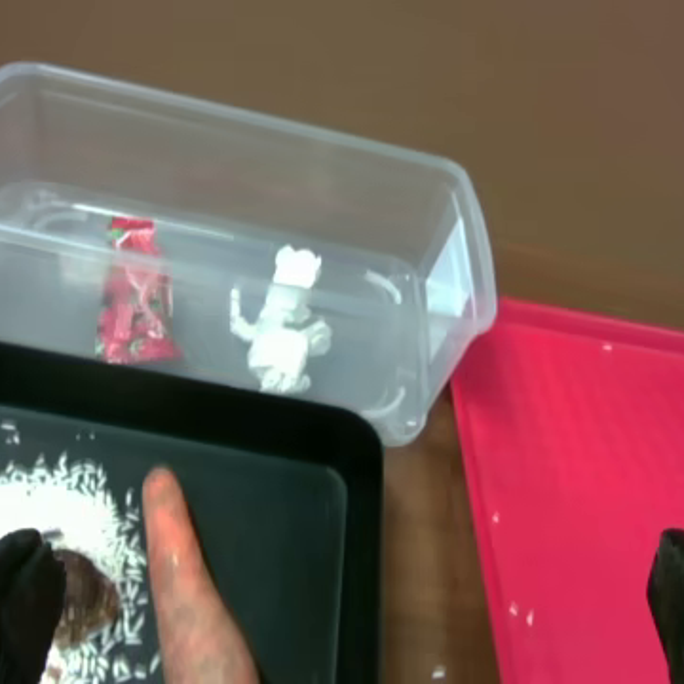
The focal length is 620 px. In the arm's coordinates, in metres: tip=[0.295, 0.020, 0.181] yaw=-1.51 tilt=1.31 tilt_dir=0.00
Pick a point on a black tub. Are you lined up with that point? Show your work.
Black tub: pixel (320, 447)
Going straight down, the gripper lands: below the image
Gap right in the image ≈ 0.020 m
Gap up in the image ≈ 0.170 m
Image right, in the arm's axes = (cos(yaw), sin(yaw)) = (cos(-1.51), sin(-1.51)) = (0.061, -0.998)
Image up, in the arm's axes = (-sin(yaw), cos(yaw)) = (0.998, 0.061)
Move = gap right × image right + gap up × image up = 0.020 × (0.061, -0.998) + 0.170 × (0.998, 0.061) = (0.171, -0.010) m
New position = tip + move = (0.295, 0.020) + (0.171, -0.010) = (0.466, 0.010) m
Length of the move = √(0.171² + (-0.010)²) = 0.171 m
Lined up (within 0.02 m)? 0.171 ≥ 0.02, so no
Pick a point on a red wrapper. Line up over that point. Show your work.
Red wrapper: pixel (132, 314)
Going straight down, the gripper lands: below the image
Gap right in the image ≈ -0.087 m
Gap up in the image ≈ 0.195 m
Image right, in the arm's axes = (cos(yaw), sin(yaw)) = (cos(-1.51), sin(-1.51)) = (0.061, -0.998)
Image up, in the arm's axes = (-sin(yaw), cos(yaw)) = (0.998, 0.061)
Move = gap right × image right + gap up × image up = -0.087 × (0.061, -0.998) + 0.195 × (0.998, 0.061) = (0.189, 0.099) m
New position = tip + move = (0.295, 0.020) + (0.189, 0.099) = (0.484, 0.119) m
Length of the move = √(0.189² + 0.099²) = 0.213 m
Lined up to begin with (within 0.02 m)? 0.213 ≥ 0.02, so no
